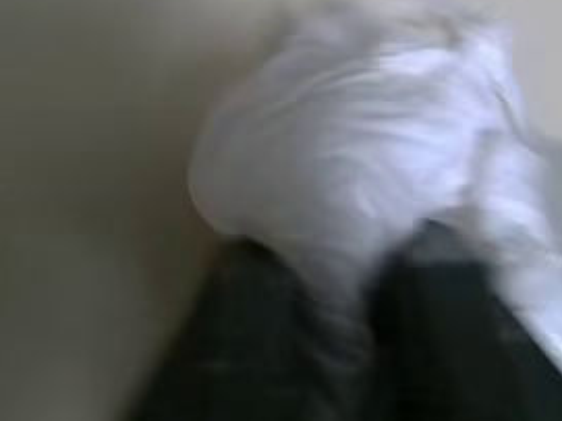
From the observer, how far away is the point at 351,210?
8.0 centimetres

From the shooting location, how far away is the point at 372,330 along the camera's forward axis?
0.079m

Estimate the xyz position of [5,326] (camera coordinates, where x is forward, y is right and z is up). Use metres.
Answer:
(0.088, -0.030, -0.013)

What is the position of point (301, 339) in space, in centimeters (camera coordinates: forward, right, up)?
(7.4, 0.2, -1.2)

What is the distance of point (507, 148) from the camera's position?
0.098 m

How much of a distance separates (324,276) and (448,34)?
3.9 centimetres

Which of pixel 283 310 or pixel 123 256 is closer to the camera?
pixel 283 310

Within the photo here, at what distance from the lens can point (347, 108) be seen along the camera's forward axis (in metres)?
0.085

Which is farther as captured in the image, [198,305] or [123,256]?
[123,256]

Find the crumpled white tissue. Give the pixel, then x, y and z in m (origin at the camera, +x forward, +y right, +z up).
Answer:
[382, 148], at (0.083, 0.010, 0.006)

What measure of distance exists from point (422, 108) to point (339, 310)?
0.082 ft

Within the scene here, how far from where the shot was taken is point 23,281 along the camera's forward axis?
91 millimetres

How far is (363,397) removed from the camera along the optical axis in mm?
77

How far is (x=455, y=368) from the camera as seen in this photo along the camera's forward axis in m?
0.067

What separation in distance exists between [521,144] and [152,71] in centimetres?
4.9

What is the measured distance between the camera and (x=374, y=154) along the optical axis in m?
0.083
